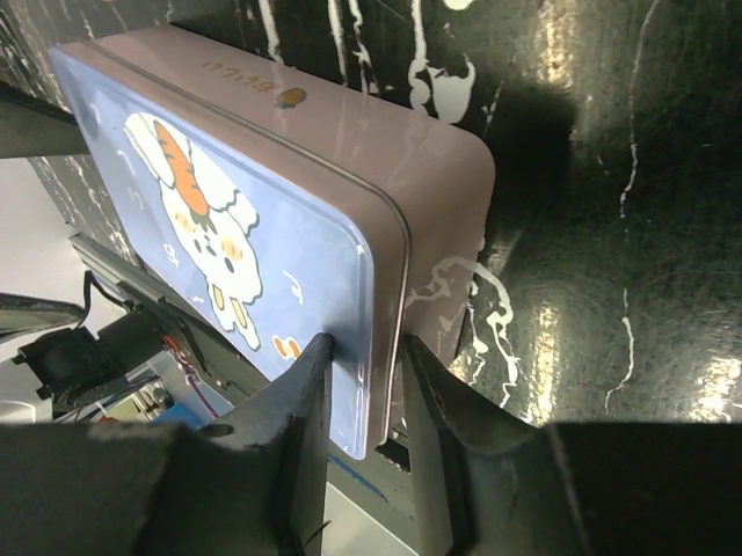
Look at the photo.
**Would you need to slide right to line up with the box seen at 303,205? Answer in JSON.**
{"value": false}

